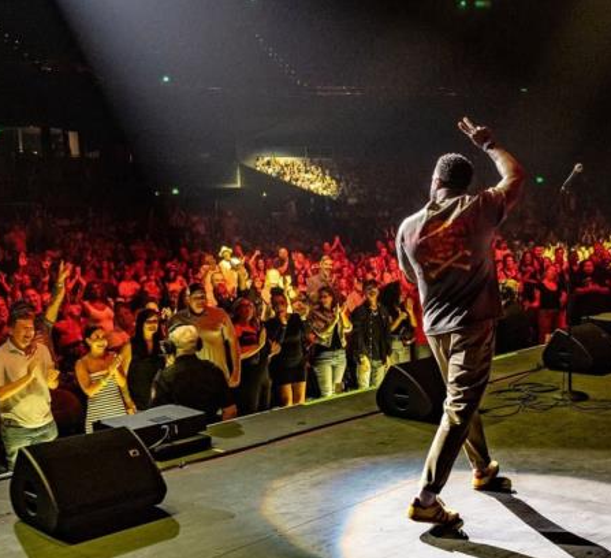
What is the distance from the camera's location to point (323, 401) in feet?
16.0

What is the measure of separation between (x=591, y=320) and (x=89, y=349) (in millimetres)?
4180

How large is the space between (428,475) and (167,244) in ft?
27.9

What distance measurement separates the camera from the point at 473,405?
2.77m

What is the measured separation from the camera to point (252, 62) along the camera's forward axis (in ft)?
70.2

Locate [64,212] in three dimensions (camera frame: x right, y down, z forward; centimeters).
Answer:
(-402, -111, 1290)

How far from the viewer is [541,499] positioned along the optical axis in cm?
306

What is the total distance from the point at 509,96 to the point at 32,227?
488 inches

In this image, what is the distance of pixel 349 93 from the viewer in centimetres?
2070

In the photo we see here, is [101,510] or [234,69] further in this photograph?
[234,69]

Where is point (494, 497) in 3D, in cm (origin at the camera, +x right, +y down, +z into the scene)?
(73, 85, 311)

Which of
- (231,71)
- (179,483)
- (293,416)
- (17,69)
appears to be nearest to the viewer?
(179,483)

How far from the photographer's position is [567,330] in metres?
5.00

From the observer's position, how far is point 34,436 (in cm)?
426

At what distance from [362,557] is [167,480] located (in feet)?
3.90

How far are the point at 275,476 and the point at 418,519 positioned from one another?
0.88 meters

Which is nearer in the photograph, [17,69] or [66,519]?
[66,519]

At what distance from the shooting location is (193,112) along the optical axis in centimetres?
2028

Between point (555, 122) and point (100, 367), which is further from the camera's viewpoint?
point (555, 122)

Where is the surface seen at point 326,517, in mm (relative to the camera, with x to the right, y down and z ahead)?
(75, 889, 2966)

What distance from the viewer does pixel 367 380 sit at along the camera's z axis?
258 inches

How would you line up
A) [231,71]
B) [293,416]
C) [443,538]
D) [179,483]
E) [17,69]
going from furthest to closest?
1. [231,71]
2. [17,69]
3. [293,416]
4. [179,483]
5. [443,538]

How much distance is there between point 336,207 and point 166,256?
8143 millimetres
